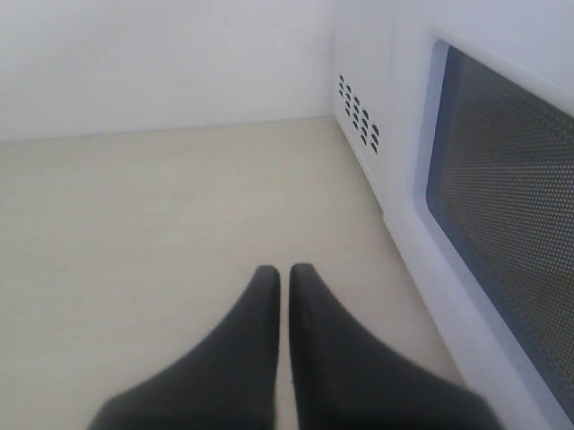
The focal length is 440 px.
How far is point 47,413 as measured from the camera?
0.952 ft

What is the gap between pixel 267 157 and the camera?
1.921 ft

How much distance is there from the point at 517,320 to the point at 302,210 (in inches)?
10.65

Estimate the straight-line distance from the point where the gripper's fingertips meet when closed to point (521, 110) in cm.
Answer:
16.2

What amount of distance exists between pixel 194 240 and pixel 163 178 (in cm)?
14.0

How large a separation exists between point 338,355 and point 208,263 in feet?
1.14

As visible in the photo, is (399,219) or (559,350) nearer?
(559,350)

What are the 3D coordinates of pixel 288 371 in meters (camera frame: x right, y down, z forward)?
(0.002, 0.125, 0.314)

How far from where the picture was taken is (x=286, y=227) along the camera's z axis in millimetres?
451

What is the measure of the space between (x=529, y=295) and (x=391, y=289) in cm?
15.9

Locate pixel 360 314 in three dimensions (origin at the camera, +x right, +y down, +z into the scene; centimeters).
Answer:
(5.9, 9.5, 35.1)

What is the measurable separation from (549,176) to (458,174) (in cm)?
8.6

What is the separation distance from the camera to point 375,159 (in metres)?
0.43

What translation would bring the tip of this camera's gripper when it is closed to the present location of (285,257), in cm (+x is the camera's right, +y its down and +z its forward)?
(-0.1, 2.6, 29.3)

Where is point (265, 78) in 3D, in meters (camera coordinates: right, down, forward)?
(-0.028, -0.166, 0.629)

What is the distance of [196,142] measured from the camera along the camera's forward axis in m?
0.63

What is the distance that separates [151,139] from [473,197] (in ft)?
1.62

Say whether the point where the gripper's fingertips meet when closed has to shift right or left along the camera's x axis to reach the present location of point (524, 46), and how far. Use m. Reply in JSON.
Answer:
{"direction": "right", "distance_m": 0.101}

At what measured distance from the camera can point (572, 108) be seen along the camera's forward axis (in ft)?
0.54

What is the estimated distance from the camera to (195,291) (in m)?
0.38

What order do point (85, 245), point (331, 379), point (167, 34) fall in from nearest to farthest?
point (331, 379) < point (85, 245) < point (167, 34)

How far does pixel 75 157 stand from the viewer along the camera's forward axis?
1.985 feet

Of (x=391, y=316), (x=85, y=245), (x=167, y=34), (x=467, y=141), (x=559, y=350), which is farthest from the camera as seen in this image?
(x=167, y=34)

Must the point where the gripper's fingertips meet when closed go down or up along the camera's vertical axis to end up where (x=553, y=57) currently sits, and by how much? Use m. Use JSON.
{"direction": "up", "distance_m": 0.086}

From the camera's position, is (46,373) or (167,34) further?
(167,34)

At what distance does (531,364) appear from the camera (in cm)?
22.3

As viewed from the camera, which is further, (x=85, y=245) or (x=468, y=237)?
(x=85, y=245)
